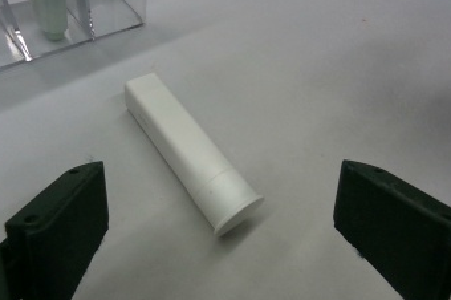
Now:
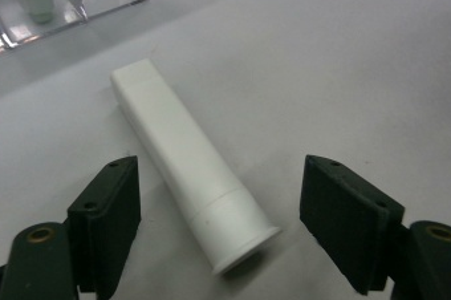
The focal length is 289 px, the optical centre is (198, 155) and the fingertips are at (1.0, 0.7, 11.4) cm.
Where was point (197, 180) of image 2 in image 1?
[200, 162]
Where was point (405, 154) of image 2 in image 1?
[349, 149]
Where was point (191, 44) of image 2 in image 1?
[184, 62]
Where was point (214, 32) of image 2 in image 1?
[202, 52]
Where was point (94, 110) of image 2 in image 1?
[107, 113]
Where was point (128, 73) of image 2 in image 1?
[139, 83]
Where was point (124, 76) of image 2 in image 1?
[136, 85]
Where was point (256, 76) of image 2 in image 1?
[237, 88]
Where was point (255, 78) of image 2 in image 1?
[236, 90]
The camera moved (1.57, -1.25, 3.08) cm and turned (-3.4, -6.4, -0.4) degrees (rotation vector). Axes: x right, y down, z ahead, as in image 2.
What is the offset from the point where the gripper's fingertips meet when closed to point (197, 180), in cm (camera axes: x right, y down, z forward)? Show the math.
In image 1: (200, 162)
Lens distortion: small
Corrected for the turn = (200, 162) rotated by (3.4, 6.4, 0.4) degrees = (232, 145)
Parallax in x = 232 − 197 = 35 px
Pixels from centre = 232 − 198 = 34 px
Depth = (focal length × move right − pixels from centre × move ahead) ÷ parallax = (289 × 1.57 − 34 × 3.08) ÷ 35 = (453.73 − 104.72) ÷ 35 = 349.01 ÷ 35 = 10.0 cm
Right of the camera = (x − centre x) × depth ÷ focal length = (197 − 198) × 10.0 ÷ 289 = 0.0 cm
Down from the camera = (y − centre y) × depth ÷ focal length = (180 − 155) × 10.0 ÷ 289 = 0.9 cm
From the fingertips = (right, down, depth) − fingertips = (0.0, 0.9, 10.0) − (1.0, 0.7, 11.4) = (-1.0, 0.2, -1.4) cm
Between the fingers? yes
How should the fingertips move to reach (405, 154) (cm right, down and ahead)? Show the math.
In image 1: (349, 149)
Lens distortion: small
Corrected for the turn = (349, 149) rotated by (3.4, 6.4, 0.4) degrees = (393, 132)
Parallax in y = 132 − 154 = -22 px
Pixels from centre = 132 − 155 = -23 px
Depth = (focal length × move down − pixels from centre × move ahead) ÷ parallax = (289 × (-1.25) − (-23) × 3.08) ÷ (-22) = (-361.25 − (-70.84)) ÷ (-22) = -290.41 ÷ (-22) = 13.2 cm
Right of the camera = (x − centre x) × depth ÷ focal length = (405 − 198) × 13.2 ÷ 289 = 9.5 cm
Down from the camera = (y − centre y) × depth ÷ focal length = (154 − 155) × 13.2 ÷ 289 = 0.0 cm
From the fingertips = (right, down, depth) − fingertips = (9.5, 0.0, 13.2) − (1.0, 0.7, 11.4) = (8.5, -0.7, 1.8) cm
Between the fingers? no
